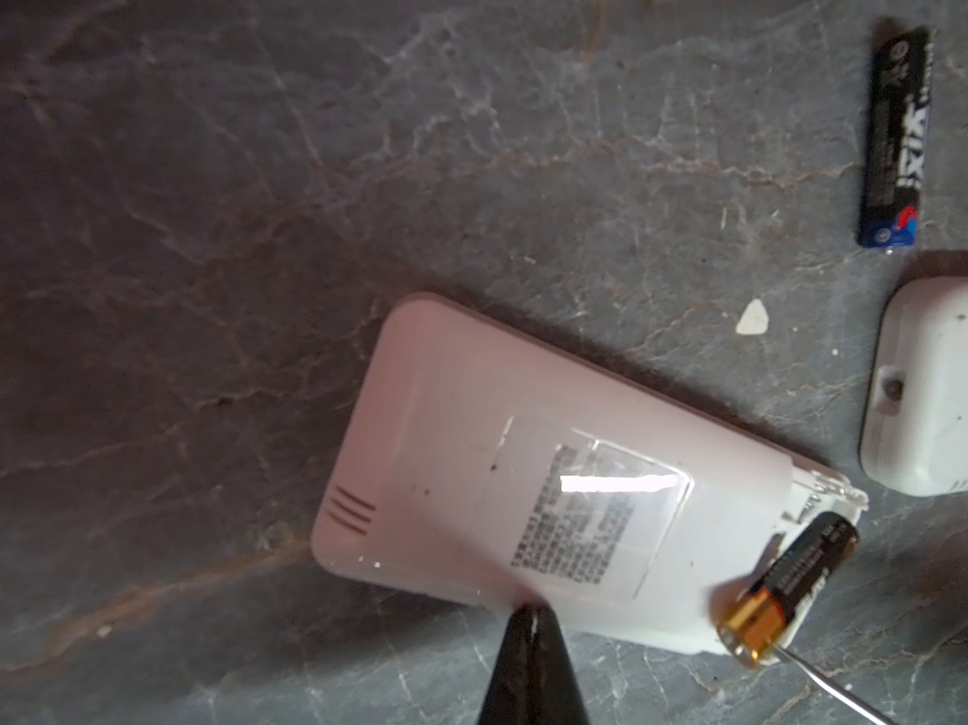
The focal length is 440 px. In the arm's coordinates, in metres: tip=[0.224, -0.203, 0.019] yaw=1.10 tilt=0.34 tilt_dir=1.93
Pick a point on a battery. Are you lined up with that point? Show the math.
Battery: at (902, 60)
Going straight down, the gripper lands at: (514, 591)
Gap right in the image ~ 0.087 m
Gap up in the image ~ 0.114 m
Image right, in the arm's axes = (cos(yaw), sin(yaw)) = (cos(1.10), sin(1.10)) = (0.454, 0.891)
Image up, in the arm's axes = (-sin(yaw), cos(yaw)) = (-0.891, 0.454)
Move = gap right * image right + gap up * image up = 0.087 * (0.454, 0.891) + 0.114 * (-0.891, 0.454) = (-0.062, 0.129) m
Goal = tip + move = (0.224, -0.203) + (-0.062, 0.129) = (0.162, -0.074) m
Distance to move = sqrt((-0.062)**2 + 0.129**2) = 0.143 m
Lined up (within 0.02 m)? 0.143 >= 0.02, so no
